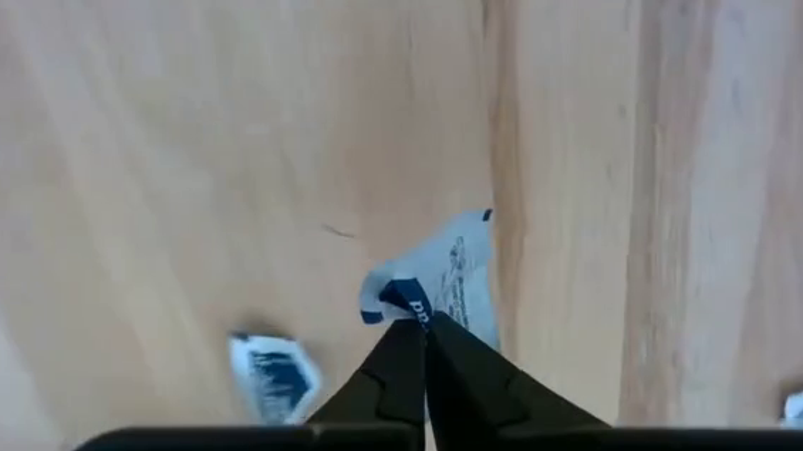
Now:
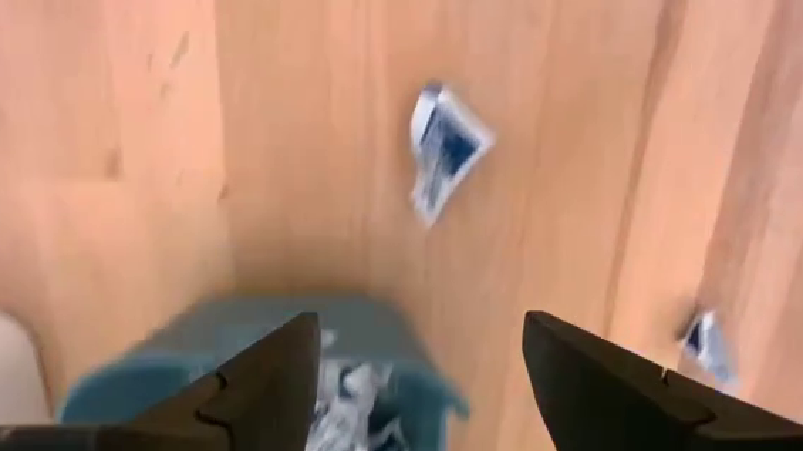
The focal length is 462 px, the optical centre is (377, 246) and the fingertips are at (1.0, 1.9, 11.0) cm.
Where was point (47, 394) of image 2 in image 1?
out of view
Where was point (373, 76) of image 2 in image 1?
[177, 324]
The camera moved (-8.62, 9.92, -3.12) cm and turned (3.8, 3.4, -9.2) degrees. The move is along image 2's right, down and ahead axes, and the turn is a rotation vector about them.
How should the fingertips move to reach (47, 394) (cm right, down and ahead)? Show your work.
Same point in image 1: out of view, so can't triangulate
Depth ≈ 24.4 cm
Right of the camera ≈ -17.7 cm
Down from the camera ≈ 7.9 cm
From the fingertips = (right, down, depth) - fingertips = (-17.7, 7.9, 24.4) - (1.0, 1.9, 11.0) = (-18.7, 6.0, 13.4) cm
Between the fingers? no
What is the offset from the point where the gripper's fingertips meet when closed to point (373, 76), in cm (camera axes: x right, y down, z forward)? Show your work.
Same point in image 1: (177, 324)
Lens distortion: small
Corrected for the turn = (177, 324) rotated by (-3.8, -3.4, 9.2) degrees = (128, 322)
Shift in y = 322 - 76 = 246 px
Pixels from centre = 322 - 246 = 76 px
Depth = (focal length * move down - pixels from centre * move ahead) / shift = (462 * 9.92 - 76 * (-3.12)) / 246 = (4583.04 - (-237.12)) / 246 = 4820.16 / 246 = 19.6 cm
Right of the camera = (x - centre x) * depth / focal length = (373 - 377) * 19.6 / 462 = -0.2 cm
Down from the camera = (y - centre y) * depth / focal length = (76 - 246) * 19.6 / 462 = -7.2 cm
From the fingertips = (right, down, depth) - fingertips = (-0.2, -7.2, 19.6) - (1.0, 1.9, 11.0) = (-1.2, -9.1, 8.6) cm
Between the fingers? no
